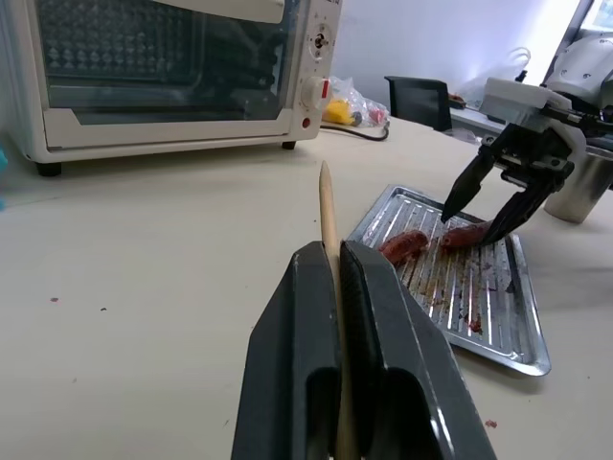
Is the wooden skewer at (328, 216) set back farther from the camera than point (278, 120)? No.
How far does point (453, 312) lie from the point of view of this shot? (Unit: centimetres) ~25.6 cm.
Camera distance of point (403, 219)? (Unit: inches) ~14.6 in.
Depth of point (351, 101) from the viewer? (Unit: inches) ~28.6 in.
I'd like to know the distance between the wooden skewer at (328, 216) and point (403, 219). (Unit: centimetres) ~26.8 cm.
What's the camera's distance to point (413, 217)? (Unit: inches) ~15.1 in.
